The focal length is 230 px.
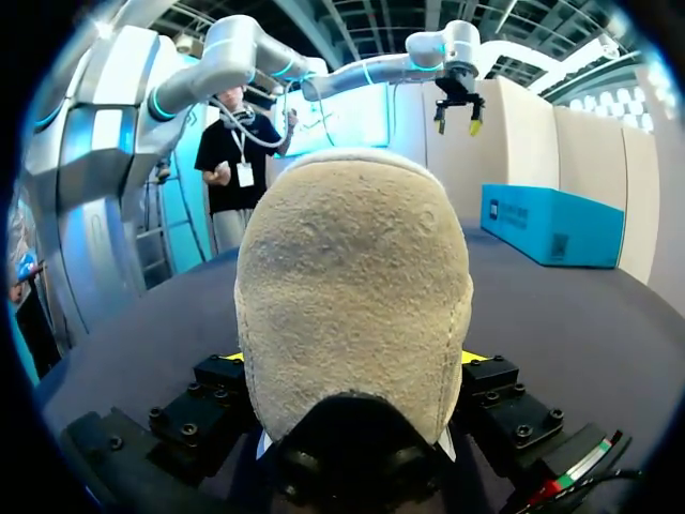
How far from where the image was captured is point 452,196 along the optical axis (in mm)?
1674

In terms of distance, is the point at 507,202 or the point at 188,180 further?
the point at 188,180

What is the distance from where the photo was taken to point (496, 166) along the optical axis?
4.415 feet

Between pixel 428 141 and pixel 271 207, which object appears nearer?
pixel 271 207

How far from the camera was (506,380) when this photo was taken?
2.48 inches

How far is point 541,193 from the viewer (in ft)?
0.980

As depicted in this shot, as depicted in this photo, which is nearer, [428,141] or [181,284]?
[181,284]

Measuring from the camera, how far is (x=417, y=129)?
162.0 cm

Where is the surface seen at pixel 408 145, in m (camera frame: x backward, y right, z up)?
(-1.697, 0.434, 1.008)

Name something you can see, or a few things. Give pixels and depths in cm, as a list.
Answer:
- shoe [352, 268]: 5.3 cm

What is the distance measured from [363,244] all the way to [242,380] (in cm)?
6.9

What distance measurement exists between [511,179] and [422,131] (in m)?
0.832

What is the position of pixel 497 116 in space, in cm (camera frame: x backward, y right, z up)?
(-118.3, 105.3, 111.1)

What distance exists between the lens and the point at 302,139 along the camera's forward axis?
169.7 cm

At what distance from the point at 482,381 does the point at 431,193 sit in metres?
0.066

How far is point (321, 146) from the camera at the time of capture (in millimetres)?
1653

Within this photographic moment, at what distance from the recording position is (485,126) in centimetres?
128.7

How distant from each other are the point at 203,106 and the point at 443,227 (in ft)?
9.986
